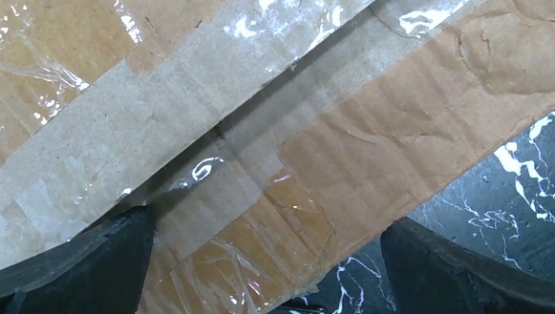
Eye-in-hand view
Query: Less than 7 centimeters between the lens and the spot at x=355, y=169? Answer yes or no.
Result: No.
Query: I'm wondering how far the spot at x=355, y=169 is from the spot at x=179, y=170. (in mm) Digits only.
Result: 53
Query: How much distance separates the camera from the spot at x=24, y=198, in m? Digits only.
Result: 0.124
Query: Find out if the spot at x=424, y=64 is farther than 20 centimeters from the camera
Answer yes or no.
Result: No.
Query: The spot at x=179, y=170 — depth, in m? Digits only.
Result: 0.126
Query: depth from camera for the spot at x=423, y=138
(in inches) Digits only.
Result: 4.6
